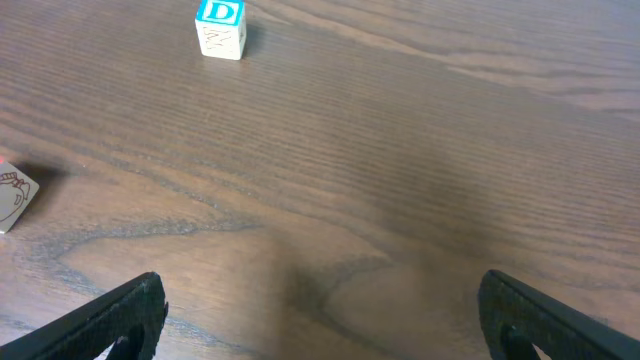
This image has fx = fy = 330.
What move in the plane normal to the approach direction makes the tool tip face the block located at [221, 20] head-on? Tell me briefly. Translate 6.7 centimetres to the left and 7.8 centimetres up.
After a 10 centimetres push forward along its pointing axis, is the end effector still shy of the block located at [221, 20]? Yes.
